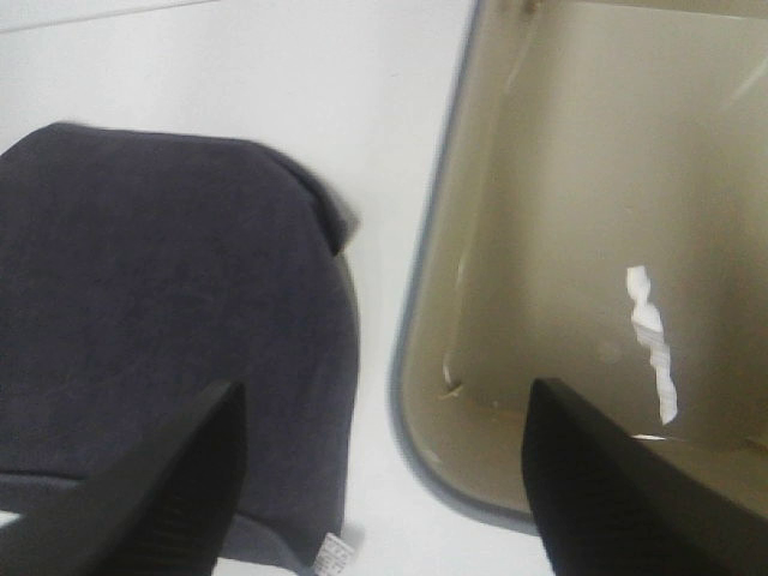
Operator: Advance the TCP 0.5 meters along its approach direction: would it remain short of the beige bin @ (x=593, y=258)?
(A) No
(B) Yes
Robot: (A) No
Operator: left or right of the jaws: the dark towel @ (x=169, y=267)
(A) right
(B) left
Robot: (B) left
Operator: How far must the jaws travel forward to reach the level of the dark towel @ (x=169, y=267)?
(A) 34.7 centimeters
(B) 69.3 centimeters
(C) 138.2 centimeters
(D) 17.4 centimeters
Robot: (A) 34.7 centimeters
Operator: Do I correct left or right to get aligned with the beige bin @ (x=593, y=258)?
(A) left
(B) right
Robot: (B) right
